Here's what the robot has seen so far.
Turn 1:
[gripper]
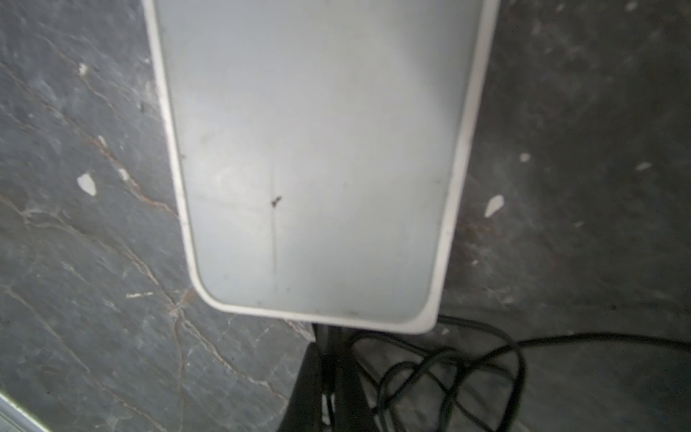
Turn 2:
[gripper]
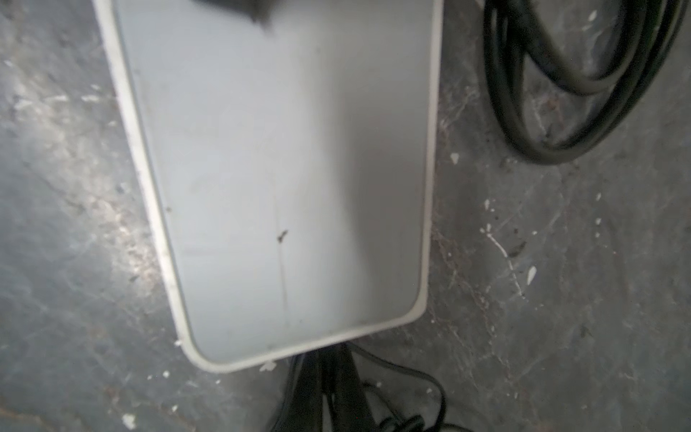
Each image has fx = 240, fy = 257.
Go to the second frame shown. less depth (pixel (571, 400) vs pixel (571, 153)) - Pixel (571, 153)
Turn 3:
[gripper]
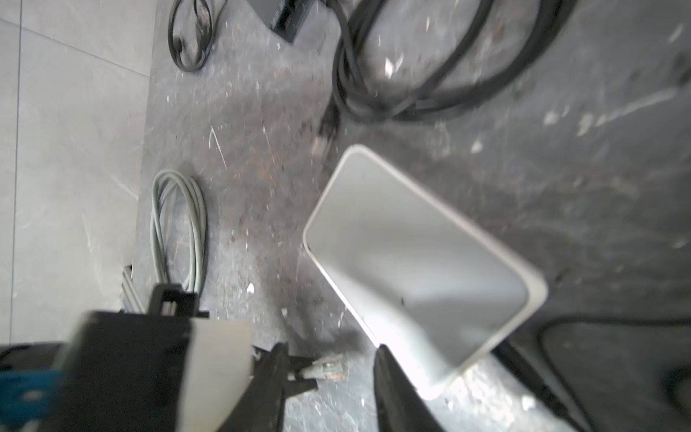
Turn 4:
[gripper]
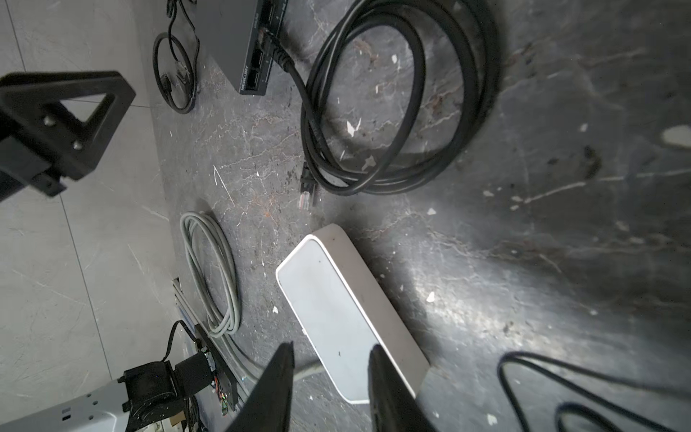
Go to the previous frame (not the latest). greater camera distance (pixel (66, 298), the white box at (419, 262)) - Pixel (66, 298)
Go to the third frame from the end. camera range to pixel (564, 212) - 12 centimeters
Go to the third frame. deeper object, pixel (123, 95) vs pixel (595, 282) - Pixel (123, 95)
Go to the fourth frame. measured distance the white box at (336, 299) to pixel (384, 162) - 8 centimeters
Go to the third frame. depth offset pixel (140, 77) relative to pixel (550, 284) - 46 centimeters
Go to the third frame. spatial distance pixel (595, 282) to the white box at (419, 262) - 6 centimeters
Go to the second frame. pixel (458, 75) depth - 9 centimeters
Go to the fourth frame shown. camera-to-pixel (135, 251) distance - 63 centimeters
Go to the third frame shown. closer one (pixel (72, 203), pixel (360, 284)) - Pixel (360, 284)
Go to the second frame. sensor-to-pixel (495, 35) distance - 7 centimeters
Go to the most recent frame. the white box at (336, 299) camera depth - 15 centimeters
